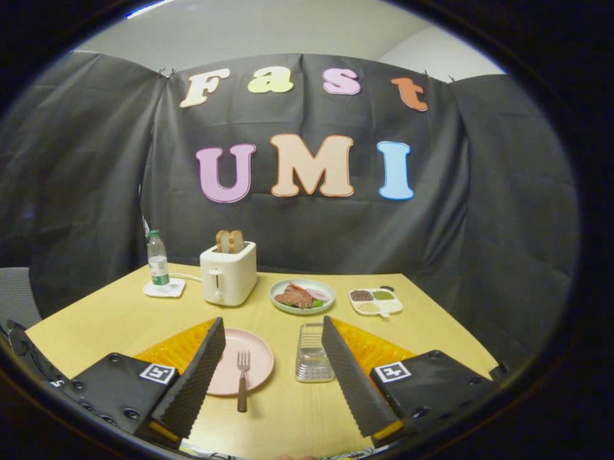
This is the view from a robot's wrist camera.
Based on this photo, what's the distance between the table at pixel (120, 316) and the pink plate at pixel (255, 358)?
Best guess: 40.2 centimetres.
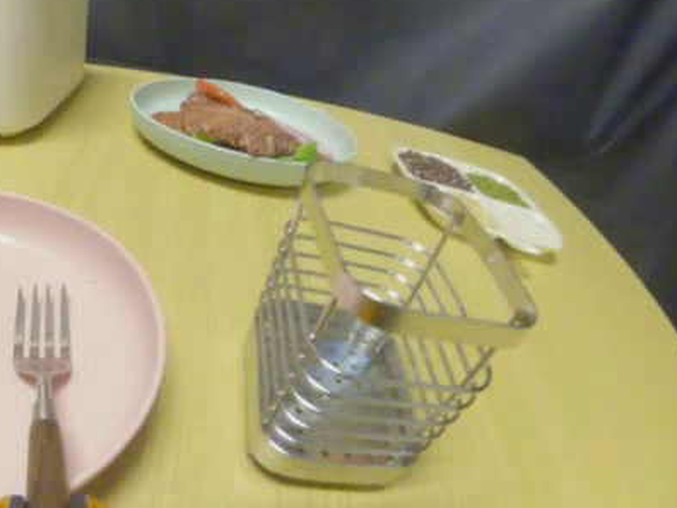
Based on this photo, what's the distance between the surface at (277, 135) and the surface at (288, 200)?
Best guess: 5.5 centimetres.
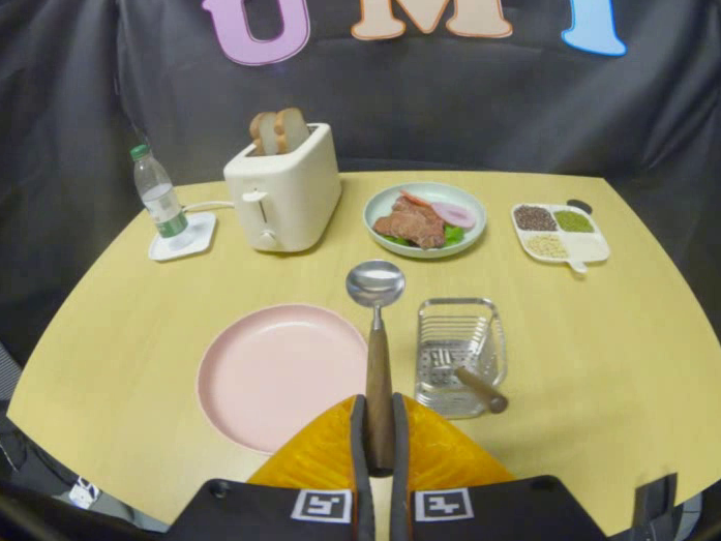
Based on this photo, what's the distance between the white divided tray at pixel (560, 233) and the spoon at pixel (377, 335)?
Best guess: 44.8 centimetres.
